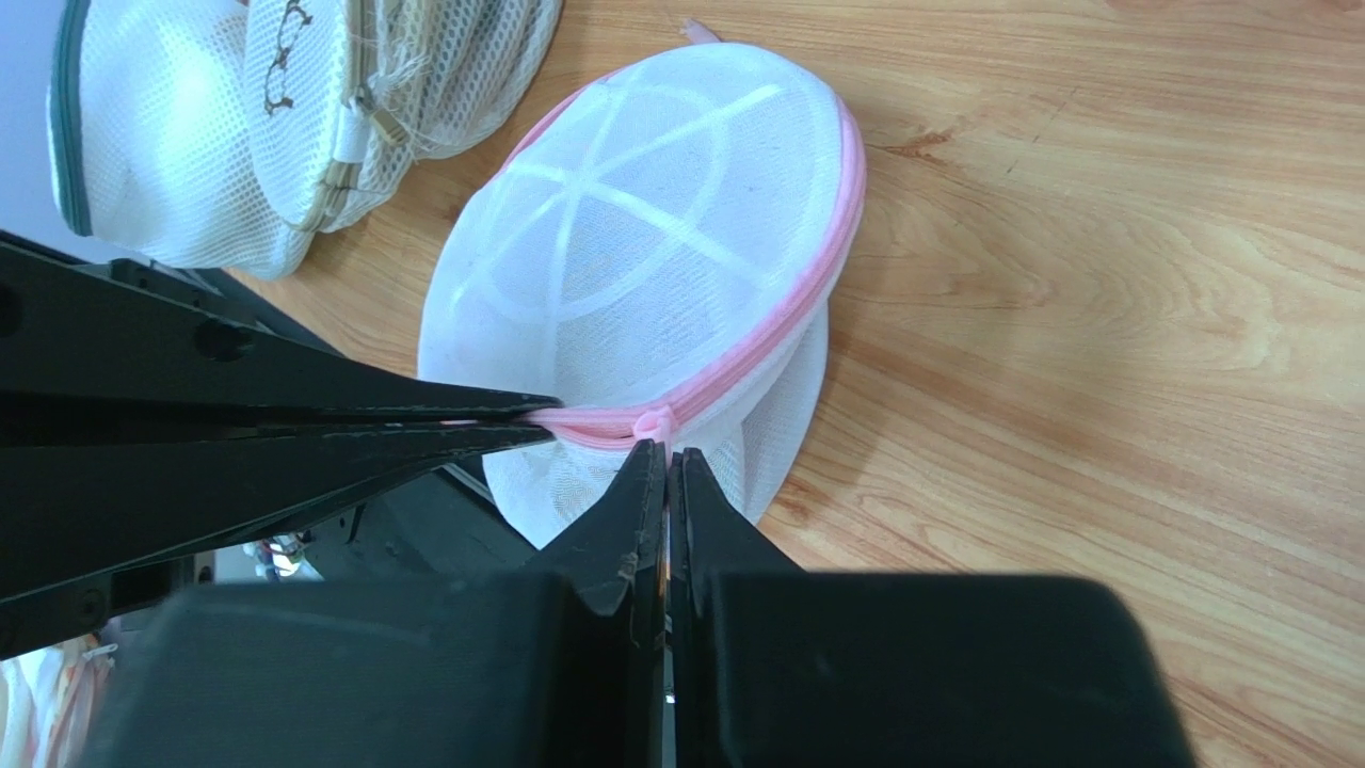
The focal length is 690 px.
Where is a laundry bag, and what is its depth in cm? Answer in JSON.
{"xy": [386, 81], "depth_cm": 28.2}
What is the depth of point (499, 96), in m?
0.353
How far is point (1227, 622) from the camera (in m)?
0.197
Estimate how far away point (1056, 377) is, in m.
0.223
